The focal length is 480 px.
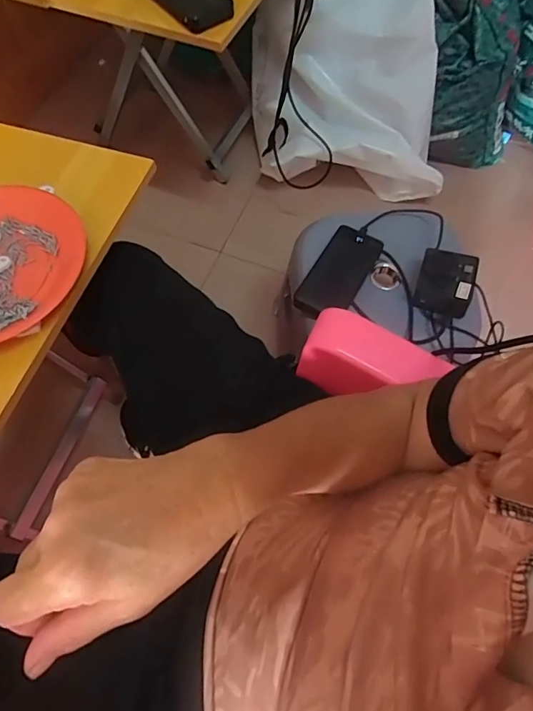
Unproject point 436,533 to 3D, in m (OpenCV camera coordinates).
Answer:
(0.095, 0.099, 0.285)

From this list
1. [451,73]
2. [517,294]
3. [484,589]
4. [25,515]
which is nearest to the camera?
[484,589]

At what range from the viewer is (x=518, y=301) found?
117.6 centimetres

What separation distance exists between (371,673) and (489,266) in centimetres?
109.8

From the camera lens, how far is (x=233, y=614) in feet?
1.16

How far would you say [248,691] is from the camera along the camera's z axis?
0.32 metres

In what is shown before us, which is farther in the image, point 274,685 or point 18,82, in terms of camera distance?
point 18,82

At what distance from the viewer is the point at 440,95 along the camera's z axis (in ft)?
3.20

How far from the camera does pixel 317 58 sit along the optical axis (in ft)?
3.23

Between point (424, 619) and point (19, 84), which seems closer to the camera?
point (424, 619)

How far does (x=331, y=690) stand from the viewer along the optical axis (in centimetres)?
28.1

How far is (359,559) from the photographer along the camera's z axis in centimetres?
31.7

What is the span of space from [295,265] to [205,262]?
34.0cm

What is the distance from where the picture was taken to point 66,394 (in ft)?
2.90

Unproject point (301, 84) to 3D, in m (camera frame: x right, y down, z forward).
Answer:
(0.078, -0.611, 1.046)

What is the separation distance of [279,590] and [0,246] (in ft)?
1.39

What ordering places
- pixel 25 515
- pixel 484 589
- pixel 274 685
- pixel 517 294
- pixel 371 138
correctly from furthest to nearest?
pixel 517 294
pixel 371 138
pixel 25 515
pixel 274 685
pixel 484 589

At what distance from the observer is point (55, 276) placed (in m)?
0.48

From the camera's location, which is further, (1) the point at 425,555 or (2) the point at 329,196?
(2) the point at 329,196

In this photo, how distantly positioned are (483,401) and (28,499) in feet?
2.47

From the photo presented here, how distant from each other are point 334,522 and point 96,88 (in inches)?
42.63

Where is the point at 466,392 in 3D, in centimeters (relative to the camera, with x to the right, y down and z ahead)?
(13.2, 2.3, 32.9)

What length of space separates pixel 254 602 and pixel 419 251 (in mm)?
535
